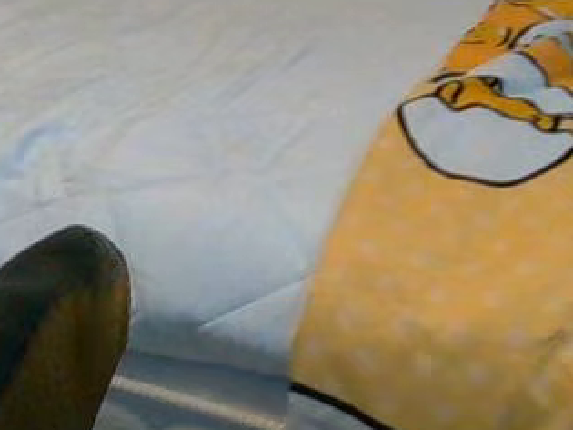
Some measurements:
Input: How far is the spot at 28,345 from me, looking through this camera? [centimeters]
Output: 7.0 centimeters
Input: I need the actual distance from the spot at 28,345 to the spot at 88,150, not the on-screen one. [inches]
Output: 20.3 inches
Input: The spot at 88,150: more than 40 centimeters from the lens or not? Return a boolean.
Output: true
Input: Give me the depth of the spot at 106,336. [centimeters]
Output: 9.6 centimeters
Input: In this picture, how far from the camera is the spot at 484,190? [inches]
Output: 19.1 inches
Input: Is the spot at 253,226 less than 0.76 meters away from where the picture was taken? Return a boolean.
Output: true
